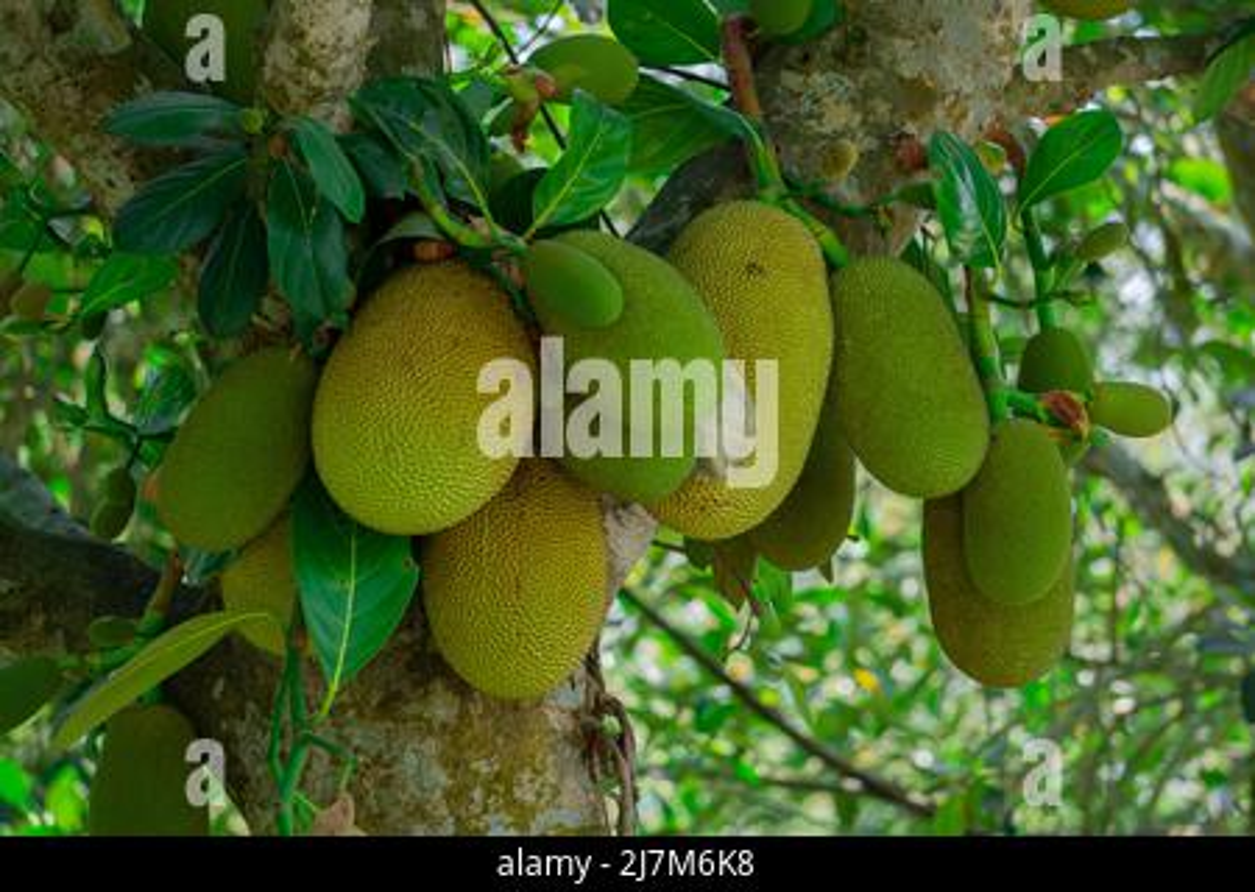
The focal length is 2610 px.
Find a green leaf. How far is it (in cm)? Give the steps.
Pixel: (347, 583)
Opposite edges: (313, 478), (361, 670)
Apparent span = √((361 − 313)² + (670 − 478)²) = 198 px
Actual span ≈ 15.0 cm
Depth = focal length × actual span ÷ apparent span = 2610 × 15.0 ÷ 198 = 197.7 cm
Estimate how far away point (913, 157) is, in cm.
225.6
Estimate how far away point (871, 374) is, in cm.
215.4
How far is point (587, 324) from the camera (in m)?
1.933
